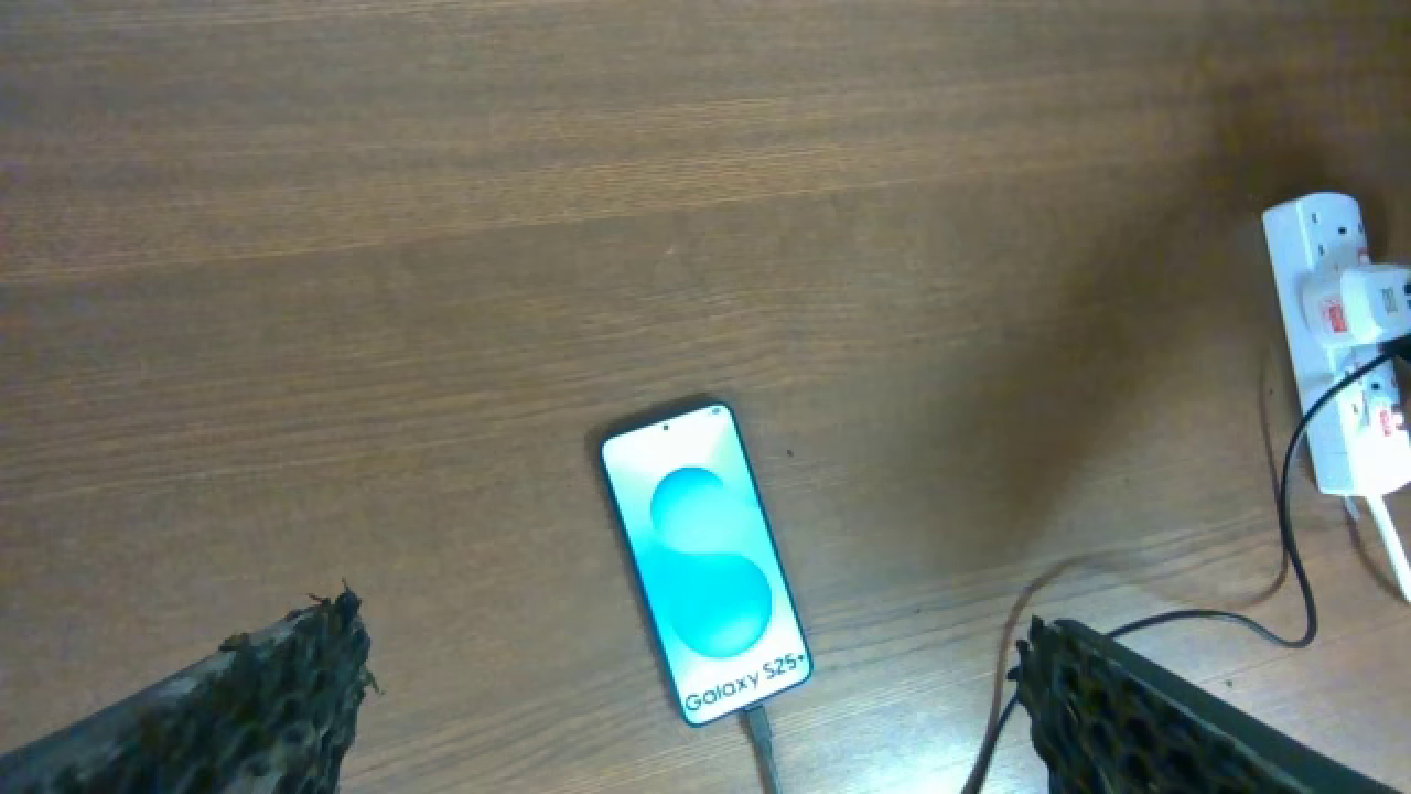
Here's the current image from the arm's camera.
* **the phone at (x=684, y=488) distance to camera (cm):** 37
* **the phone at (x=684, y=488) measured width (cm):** 7
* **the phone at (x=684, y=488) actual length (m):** 0.16
